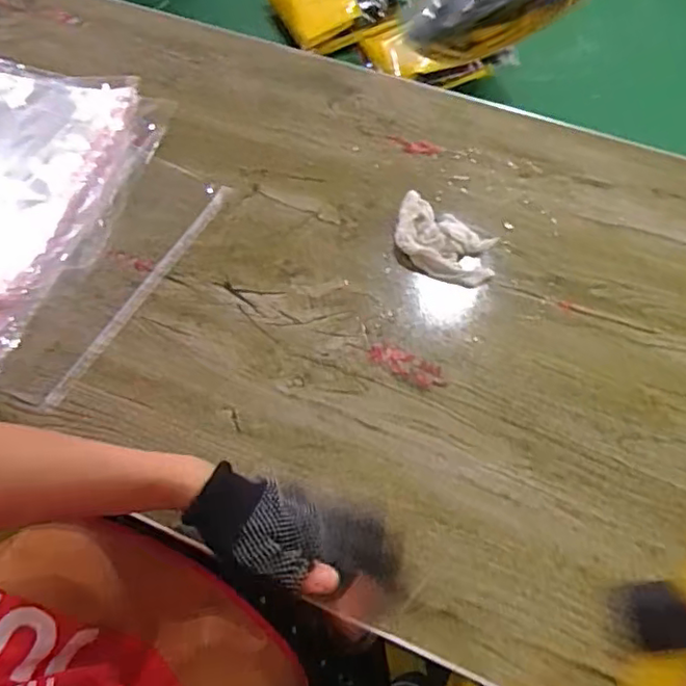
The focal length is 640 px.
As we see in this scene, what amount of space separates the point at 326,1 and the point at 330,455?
1.364m

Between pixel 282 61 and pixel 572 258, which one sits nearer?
pixel 572 258

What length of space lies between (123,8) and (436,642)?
880mm

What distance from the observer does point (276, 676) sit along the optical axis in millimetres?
508

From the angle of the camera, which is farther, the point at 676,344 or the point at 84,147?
the point at 84,147

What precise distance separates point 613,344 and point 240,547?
391 mm

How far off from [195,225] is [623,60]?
1.366m

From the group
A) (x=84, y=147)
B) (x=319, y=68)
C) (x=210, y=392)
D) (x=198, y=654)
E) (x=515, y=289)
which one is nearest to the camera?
(x=198, y=654)

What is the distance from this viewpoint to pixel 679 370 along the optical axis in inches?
23.06

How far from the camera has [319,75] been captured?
80.6 cm

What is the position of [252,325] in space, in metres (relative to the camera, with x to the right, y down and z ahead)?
(-0.087, -0.016, 0.611)

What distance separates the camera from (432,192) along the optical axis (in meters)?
0.703

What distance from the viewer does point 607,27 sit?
162.5cm

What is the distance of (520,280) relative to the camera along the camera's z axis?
638 mm

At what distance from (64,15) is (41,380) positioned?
568 millimetres

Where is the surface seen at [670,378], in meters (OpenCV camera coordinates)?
(0.295, 0.032, 0.582)

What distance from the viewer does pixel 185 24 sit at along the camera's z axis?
0.861 m

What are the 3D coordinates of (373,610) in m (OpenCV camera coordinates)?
(0.022, 0.197, 0.475)

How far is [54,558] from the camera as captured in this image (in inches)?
20.91

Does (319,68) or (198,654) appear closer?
(198,654)

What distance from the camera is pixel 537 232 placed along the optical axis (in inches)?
26.85

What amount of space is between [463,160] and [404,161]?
2.63 inches

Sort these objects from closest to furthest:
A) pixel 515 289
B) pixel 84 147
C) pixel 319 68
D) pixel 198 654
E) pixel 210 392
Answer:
pixel 198 654 < pixel 210 392 < pixel 515 289 < pixel 84 147 < pixel 319 68
